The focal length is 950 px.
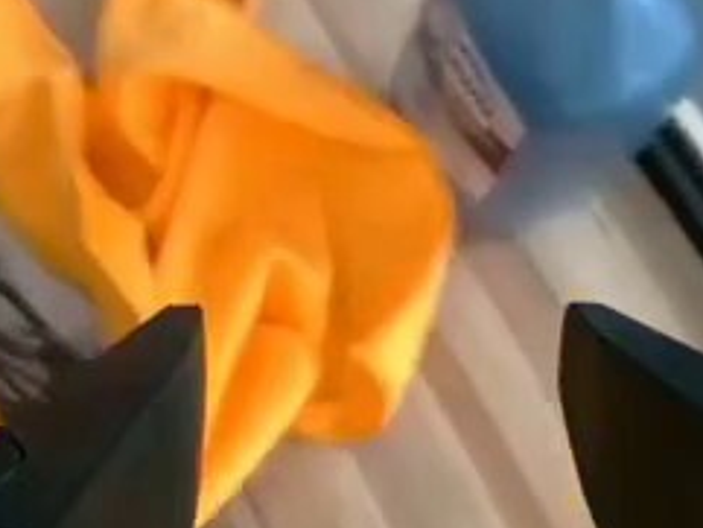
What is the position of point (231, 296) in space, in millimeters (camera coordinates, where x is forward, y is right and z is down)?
(379, -48, 12)

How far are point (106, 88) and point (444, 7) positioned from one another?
15.1 centimetres

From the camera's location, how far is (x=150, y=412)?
0.260 ft

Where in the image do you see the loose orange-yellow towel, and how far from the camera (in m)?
(205, 196), 0.399 m

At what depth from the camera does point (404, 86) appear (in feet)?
1.361

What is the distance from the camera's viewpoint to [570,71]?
1.081 feet

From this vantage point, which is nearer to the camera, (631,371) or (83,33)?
(631,371)

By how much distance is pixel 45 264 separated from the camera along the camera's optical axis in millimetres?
392

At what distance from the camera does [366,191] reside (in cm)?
41.6

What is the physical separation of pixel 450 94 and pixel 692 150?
15.6 centimetres

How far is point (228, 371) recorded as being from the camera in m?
0.373

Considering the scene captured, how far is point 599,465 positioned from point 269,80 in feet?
1.061

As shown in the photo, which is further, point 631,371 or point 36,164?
point 36,164

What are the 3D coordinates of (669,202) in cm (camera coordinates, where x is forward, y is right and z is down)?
(46.8, 15.3, -3.1)

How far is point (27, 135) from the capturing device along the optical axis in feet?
1.277

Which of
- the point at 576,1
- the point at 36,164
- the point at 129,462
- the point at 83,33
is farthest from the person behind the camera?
the point at 83,33

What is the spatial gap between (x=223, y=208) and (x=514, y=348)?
14.8 cm

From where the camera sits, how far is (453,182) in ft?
1.368
